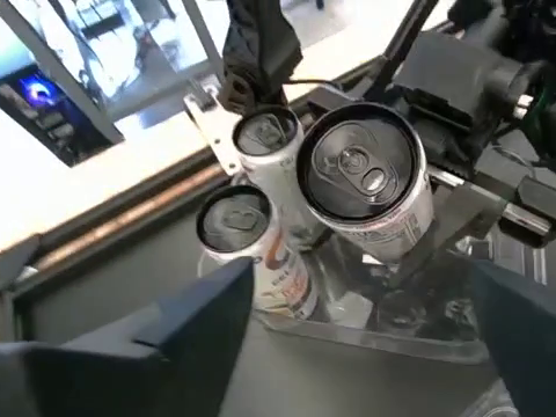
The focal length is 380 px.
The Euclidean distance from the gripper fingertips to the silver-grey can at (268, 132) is 21 cm.
